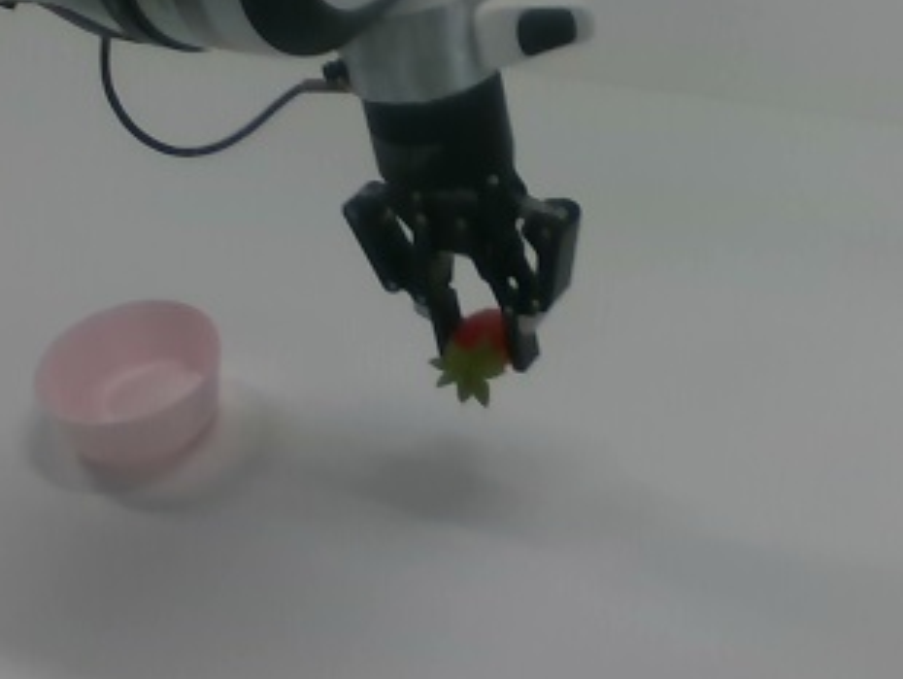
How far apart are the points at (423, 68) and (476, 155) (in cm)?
6.0
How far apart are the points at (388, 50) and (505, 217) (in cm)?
11.7
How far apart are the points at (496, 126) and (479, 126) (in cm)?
1.4
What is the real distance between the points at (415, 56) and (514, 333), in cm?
18.0
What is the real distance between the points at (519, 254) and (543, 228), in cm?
4.8
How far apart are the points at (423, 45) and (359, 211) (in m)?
0.142
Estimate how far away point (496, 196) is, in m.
0.921
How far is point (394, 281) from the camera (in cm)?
98.6
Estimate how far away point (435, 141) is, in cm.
89.4
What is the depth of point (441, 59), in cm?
87.1
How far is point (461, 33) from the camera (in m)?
0.870
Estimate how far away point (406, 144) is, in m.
0.900
